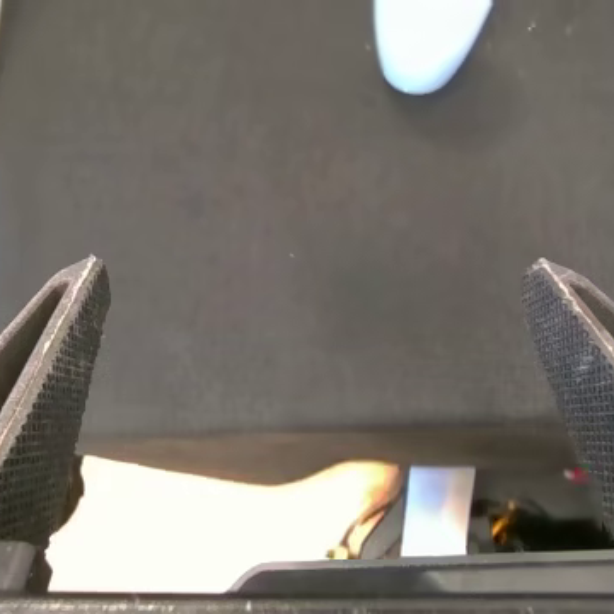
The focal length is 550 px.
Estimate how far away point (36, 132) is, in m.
0.427
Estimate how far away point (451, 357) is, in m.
0.329
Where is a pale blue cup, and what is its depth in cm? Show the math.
Position in the image: (428, 41)
Edge pixels: (376, 47), (471, 47)
Apparent span = 471 - 376 = 95 px
Real span ≈ 6.1 cm
Distance from the camera = focal length * real span / apparent span = 550 * 6.1 / 95 = 35.3 cm
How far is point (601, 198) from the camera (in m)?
0.353
